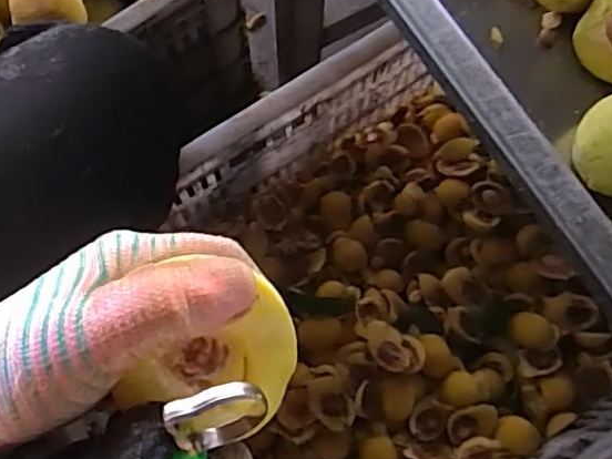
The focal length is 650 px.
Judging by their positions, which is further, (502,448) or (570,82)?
(502,448)

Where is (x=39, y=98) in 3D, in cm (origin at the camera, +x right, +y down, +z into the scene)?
(-16.3, -8.0, 38.7)

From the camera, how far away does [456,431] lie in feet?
1.755

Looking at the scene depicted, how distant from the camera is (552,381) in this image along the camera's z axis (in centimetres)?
56.1

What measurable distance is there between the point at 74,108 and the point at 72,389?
23.3cm

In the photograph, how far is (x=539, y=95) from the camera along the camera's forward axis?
0.398m

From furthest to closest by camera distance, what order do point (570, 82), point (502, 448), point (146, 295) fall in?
point (502, 448), point (570, 82), point (146, 295)

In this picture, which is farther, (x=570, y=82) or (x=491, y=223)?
(x=491, y=223)

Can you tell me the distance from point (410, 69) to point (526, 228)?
17.7cm

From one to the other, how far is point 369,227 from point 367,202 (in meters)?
0.027

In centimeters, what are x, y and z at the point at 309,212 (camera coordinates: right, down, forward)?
(0.3, -1.7, 64.2)

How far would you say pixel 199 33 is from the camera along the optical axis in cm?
64.5

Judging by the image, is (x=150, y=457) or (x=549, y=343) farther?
(x=549, y=343)

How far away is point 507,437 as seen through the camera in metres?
0.536

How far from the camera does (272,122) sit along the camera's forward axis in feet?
1.711

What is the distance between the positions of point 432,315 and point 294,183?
0.591 feet

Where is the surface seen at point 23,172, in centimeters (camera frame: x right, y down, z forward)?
(-16.4, -3.3, 37.0)

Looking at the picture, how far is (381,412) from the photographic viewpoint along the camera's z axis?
0.534 m

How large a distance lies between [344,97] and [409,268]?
0.547 ft

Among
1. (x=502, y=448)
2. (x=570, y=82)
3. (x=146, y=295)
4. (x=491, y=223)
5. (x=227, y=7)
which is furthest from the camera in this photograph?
(x=227, y=7)

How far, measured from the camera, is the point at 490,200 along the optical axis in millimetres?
589

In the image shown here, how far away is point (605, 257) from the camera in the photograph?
306 millimetres

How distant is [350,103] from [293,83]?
0.087m
